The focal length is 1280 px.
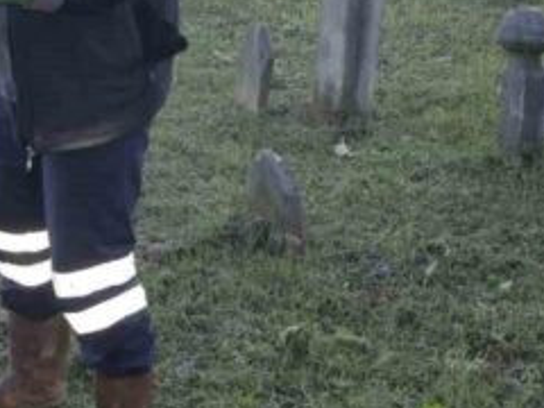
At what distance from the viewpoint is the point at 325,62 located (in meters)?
6.71

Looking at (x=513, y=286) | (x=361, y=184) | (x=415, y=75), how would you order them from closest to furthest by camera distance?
(x=513, y=286) < (x=361, y=184) < (x=415, y=75)

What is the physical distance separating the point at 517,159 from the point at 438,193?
1.76 feet

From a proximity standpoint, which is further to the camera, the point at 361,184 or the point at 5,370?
the point at 361,184

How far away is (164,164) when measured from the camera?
19.5 ft

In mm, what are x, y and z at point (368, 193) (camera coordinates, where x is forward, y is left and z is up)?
(5650, -421, 48)

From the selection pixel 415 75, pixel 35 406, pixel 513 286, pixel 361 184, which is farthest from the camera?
pixel 415 75

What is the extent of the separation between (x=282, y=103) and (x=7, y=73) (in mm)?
4144

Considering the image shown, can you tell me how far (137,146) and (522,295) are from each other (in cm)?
198

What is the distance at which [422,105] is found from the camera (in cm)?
703

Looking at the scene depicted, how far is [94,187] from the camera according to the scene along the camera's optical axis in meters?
3.06

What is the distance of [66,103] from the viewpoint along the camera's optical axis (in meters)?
2.95

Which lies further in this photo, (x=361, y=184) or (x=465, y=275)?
(x=361, y=184)

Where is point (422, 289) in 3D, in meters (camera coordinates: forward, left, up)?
(4.68, -0.54, -0.30)

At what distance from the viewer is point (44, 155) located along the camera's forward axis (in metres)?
3.07

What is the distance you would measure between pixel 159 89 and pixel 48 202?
15.4 inches

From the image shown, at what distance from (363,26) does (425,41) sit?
1995mm

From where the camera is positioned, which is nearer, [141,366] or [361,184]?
[141,366]

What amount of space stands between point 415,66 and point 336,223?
111 inches

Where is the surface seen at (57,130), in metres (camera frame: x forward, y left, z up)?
(2.97, 0.50, 0.17)

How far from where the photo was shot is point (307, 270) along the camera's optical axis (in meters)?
4.75

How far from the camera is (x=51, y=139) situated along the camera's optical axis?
2.98 meters

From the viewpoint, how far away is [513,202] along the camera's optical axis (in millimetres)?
5551
